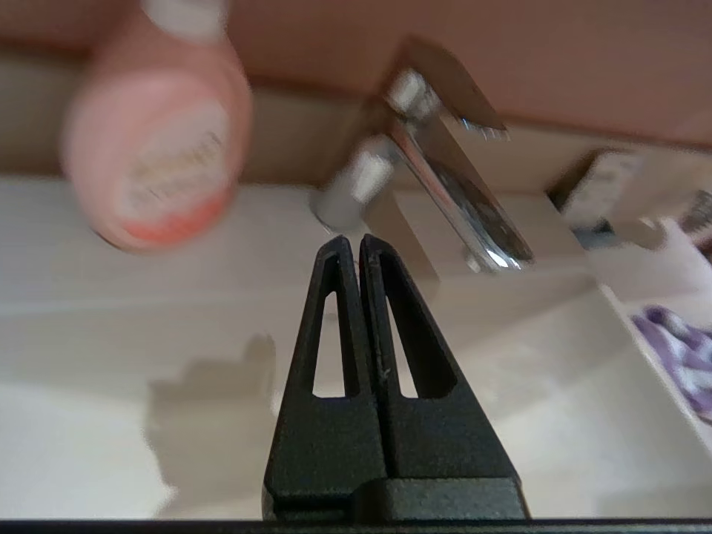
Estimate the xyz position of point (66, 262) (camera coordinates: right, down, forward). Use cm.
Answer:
(-19.4, -0.3, 30.4)

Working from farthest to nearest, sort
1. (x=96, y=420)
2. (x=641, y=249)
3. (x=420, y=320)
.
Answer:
1. (x=641, y=249)
2. (x=96, y=420)
3. (x=420, y=320)

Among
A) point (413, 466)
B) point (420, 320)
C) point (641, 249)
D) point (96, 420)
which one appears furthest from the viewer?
point (641, 249)

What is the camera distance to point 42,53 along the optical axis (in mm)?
276

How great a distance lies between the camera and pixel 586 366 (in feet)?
1.68

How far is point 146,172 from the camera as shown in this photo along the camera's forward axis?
0.876ft

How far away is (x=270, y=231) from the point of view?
0.40m

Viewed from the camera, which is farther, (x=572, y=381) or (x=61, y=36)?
(x=572, y=381)

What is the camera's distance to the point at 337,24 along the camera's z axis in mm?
332

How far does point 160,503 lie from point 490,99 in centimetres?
43.3

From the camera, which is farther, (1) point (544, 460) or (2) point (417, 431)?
(1) point (544, 460)

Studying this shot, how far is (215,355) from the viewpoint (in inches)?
14.73

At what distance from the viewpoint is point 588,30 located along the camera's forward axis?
416 mm

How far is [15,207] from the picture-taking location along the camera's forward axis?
0.31m

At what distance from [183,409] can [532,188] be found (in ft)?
1.44

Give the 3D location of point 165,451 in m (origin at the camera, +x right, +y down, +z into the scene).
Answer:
(-0.150, 0.145, 0.362)

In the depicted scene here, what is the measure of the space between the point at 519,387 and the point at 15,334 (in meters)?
0.46

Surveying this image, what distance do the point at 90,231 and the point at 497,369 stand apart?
41.5 cm

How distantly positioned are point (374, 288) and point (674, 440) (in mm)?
486

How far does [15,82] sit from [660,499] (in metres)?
0.61

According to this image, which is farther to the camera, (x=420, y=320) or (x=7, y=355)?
(x=7, y=355)

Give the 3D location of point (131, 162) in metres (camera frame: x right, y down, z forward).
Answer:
(-0.124, -0.058, 0.255)

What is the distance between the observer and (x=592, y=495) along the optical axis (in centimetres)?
47.8
